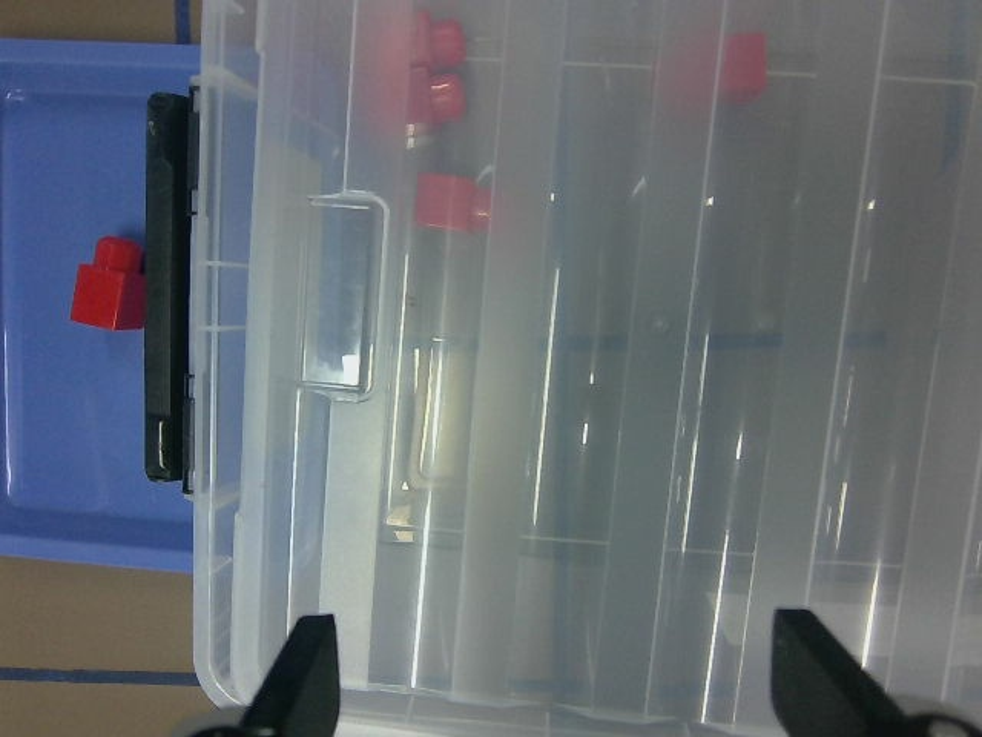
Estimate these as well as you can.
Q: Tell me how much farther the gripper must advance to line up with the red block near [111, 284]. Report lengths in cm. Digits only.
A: 28.9
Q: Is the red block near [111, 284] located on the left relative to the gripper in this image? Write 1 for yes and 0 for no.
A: 1
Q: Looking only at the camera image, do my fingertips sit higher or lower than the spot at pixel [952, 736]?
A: higher
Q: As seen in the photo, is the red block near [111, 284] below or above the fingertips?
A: above
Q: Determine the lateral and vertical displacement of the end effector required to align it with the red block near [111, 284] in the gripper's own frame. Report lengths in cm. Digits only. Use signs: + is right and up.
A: (-25.2, 7.9)
